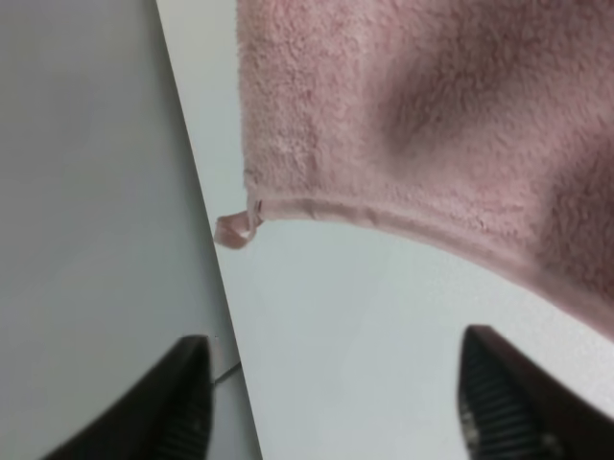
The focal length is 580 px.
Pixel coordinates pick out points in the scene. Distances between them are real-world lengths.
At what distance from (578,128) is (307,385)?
0.166 metres

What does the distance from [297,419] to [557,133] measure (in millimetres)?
187

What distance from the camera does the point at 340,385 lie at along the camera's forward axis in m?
0.234

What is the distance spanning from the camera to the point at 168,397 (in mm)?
97

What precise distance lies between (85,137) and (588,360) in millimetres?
183

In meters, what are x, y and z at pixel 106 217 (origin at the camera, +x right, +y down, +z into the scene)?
(-0.080, -0.007, 0.229)

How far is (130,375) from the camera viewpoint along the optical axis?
251 mm

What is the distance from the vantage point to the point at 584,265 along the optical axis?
13.4 cm

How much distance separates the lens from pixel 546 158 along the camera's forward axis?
0.417ft

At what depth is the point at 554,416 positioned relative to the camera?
8.7 cm

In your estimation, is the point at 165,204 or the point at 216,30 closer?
the point at 216,30

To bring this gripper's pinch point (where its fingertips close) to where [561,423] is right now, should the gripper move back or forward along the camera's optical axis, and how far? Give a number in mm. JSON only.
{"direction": "back", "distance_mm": 38}

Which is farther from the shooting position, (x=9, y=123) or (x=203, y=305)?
(x=203, y=305)

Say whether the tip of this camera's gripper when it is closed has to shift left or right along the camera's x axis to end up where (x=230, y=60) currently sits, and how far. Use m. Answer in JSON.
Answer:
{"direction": "left", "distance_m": 0.031}

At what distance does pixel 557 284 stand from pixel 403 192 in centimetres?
4.3

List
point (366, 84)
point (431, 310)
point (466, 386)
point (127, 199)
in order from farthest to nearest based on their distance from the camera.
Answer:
point (127, 199), point (431, 310), point (366, 84), point (466, 386)

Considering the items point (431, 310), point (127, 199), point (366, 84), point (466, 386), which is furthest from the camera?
point (127, 199)

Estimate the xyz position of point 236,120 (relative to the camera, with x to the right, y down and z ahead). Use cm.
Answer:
(-2.7, -4.1, 20.8)

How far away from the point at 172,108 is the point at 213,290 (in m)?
0.087

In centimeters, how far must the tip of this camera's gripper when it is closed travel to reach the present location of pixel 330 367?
11.2

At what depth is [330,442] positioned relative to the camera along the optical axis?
257mm

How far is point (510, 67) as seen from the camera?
12.1cm

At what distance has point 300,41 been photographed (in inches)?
5.87

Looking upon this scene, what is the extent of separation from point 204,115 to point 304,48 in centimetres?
8.0

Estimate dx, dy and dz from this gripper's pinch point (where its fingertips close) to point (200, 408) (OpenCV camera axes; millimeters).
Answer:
(-26, 5, -7)

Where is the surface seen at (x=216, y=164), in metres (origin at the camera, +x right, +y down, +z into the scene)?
(-0.037, -0.027, 0.227)

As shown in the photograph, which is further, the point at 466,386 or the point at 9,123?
the point at 9,123
